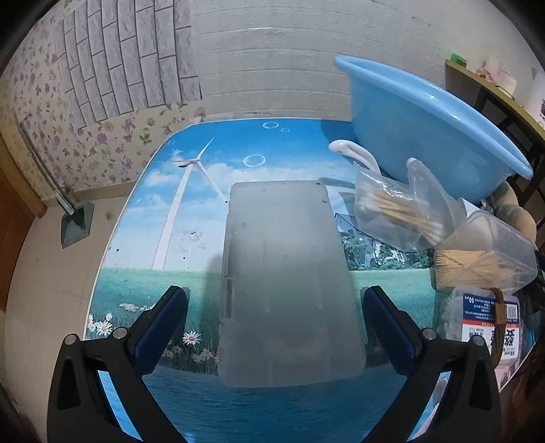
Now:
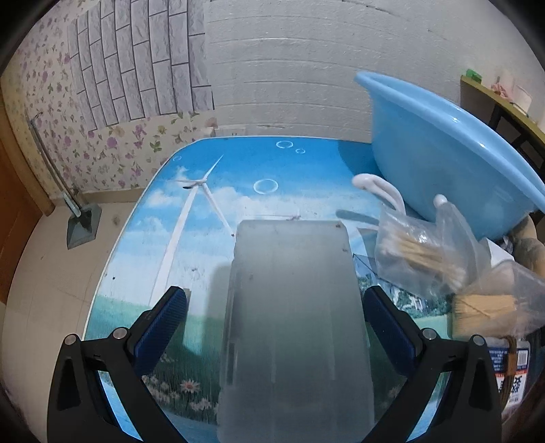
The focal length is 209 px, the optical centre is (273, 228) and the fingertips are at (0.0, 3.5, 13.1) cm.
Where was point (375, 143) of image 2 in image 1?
[354, 121]
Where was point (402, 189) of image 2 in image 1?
[379, 158]
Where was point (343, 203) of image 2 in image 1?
[325, 172]
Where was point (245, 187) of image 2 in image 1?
[235, 162]
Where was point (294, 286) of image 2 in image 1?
[281, 230]
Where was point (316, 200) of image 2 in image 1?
[300, 170]
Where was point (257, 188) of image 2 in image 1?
[247, 162]
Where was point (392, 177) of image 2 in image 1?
[369, 148]
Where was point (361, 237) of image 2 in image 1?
[343, 199]
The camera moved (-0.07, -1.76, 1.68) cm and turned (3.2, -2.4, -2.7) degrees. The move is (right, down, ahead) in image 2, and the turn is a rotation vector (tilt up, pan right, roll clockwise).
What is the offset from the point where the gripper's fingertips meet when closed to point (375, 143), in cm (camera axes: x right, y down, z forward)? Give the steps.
In image 1: (354, 121)
Lens distortion: too large to triangulate
Depth ~ 17.5 cm
Right of the camera ~ 9.9 cm
Down from the camera ~ -8.2 cm
From the fingertips = (right, down, depth) - fingertips = (9.9, -8.2, 17.5) - (0.0, 3.5, 13.1) = (9.9, -11.7, 4.4) cm
If I closed now, would that point be between the fingertips? no
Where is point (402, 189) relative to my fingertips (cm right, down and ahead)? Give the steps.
In image 1: (379, 158)
Lens distortion: too large to triangulate
Depth ~ 15.2 cm
Right of the camera ~ 11.0 cm
Down from the camera ~ -3.3 cm
From the fingertips = (right, down, depth) - fingertips = (11.0, -3.3, 15.2) - (0.0, 3.5, 13.1) = (11.0, -6.8, 2.1) cm
If I closed now, would that point be between the fingertips? no
